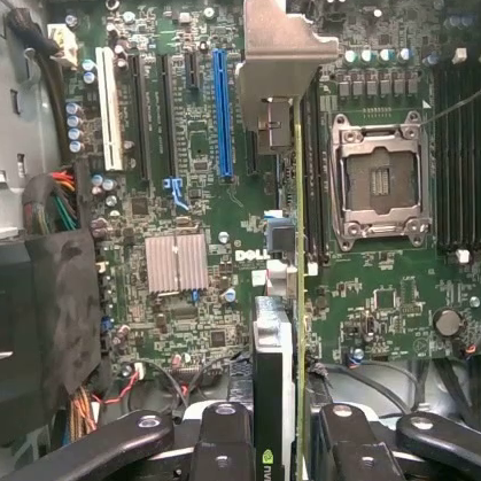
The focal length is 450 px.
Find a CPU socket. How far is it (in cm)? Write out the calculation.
Pixel: (378, 165)
Edge pixels: (377, 125), (381, 236)
Apparent size = sqrt((381 - 377)^2 + (236 - 125)^2) = 111 px
Real size ≈ 8.4 cm
Depth = focal length * real size / apparent size = 450 * 8.4 / 111 = 34.1 cm
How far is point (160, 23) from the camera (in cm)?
32.8
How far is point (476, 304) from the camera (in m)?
0.356
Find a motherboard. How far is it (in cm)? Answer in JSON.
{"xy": [194, 191], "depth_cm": 33.9}
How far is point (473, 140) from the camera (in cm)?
34.4
